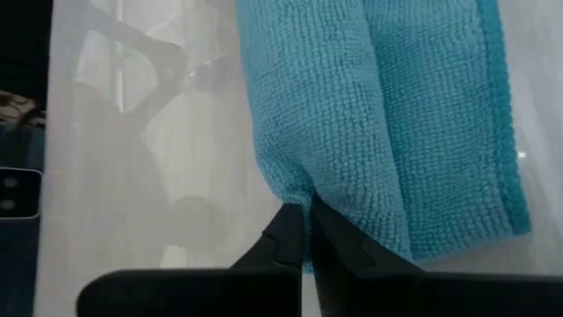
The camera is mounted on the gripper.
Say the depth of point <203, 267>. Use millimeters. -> 153mm
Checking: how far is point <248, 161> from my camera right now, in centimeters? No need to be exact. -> 15cm
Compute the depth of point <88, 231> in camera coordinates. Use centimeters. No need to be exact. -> 22cm
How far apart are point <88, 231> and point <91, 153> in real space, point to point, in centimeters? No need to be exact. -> 6cm
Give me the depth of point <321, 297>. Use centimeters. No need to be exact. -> 9cm
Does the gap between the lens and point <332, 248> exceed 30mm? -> Yes
